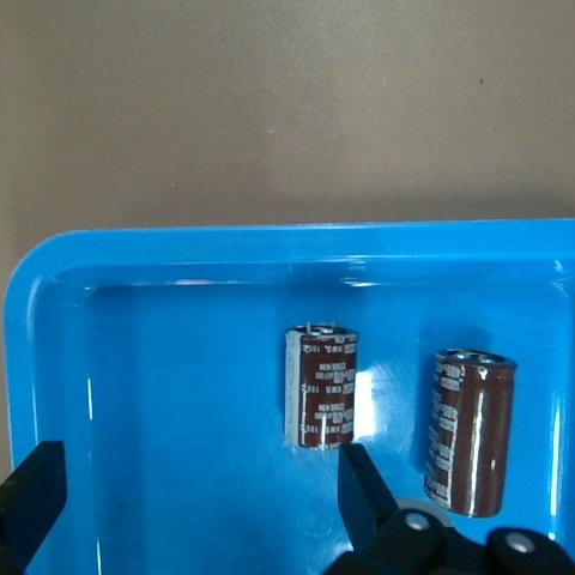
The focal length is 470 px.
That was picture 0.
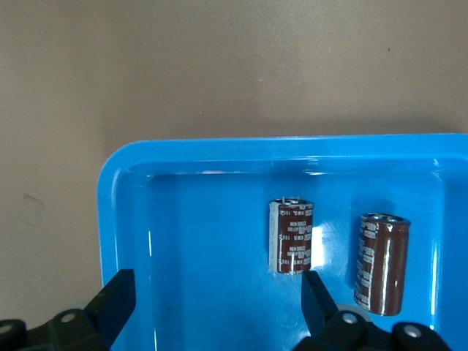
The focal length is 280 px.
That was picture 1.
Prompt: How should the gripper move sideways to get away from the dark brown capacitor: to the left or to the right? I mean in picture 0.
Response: left

